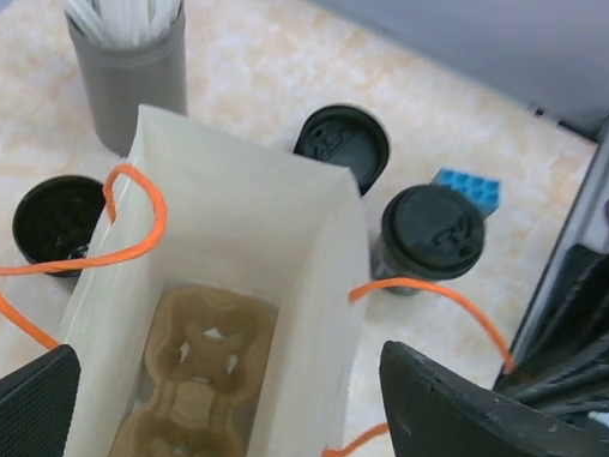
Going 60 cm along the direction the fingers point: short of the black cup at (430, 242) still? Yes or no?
no
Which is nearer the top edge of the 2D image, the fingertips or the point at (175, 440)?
the fingertips
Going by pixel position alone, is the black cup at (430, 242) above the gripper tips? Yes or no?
yes
